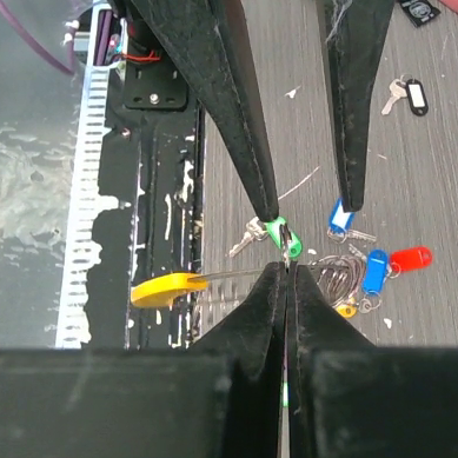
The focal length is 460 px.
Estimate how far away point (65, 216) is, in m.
0.475
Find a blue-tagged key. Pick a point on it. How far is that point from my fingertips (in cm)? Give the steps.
Where the fingertips would meet: pixel (287, 272), depth: about 14.9 cm
Blue-tagged key: pixel (377, 265), depth: about 48.1 cm
Ahead = object depth - fingertip depth = 48.1 - 14.9 = 33.2 cm
Right of the fingertips: about 8.9 cm
Down from the fingertips: about 3.2 cm
Straight-line distance = sqrt(ahead^2 + right^2 + down^2) = sqrt(33.2^2 + 8.9^2 + 3.2^2) = 34.5 cm
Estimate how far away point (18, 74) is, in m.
0.516
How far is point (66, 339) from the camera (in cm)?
44.2
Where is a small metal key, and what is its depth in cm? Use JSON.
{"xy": [398, 91], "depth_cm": 54.9}
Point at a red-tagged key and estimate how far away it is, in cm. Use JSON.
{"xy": [416, 258], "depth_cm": 48.9}
